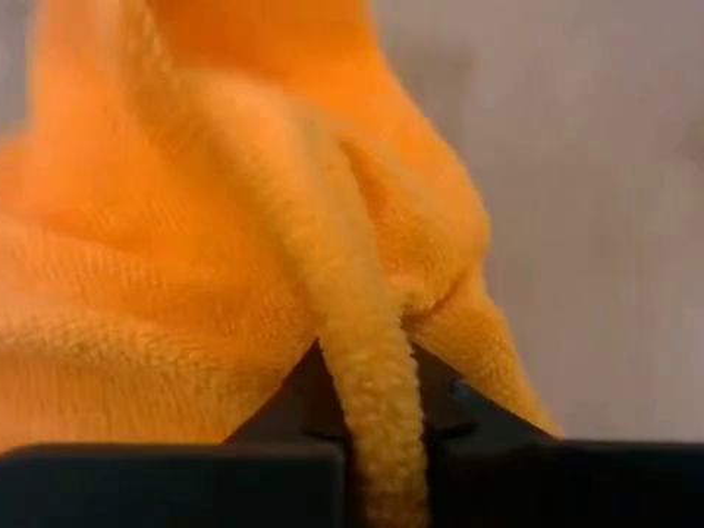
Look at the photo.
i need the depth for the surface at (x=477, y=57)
About 6.5 in.
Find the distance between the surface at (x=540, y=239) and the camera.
About 5.8 in.
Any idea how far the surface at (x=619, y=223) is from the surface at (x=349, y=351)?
About 4.3 in.
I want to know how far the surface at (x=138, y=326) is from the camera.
About 4.0 in.
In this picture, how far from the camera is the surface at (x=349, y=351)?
About 3.4 in.
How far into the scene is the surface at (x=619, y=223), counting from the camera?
About 6.1 in.
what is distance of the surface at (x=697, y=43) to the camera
About 7.3 in.
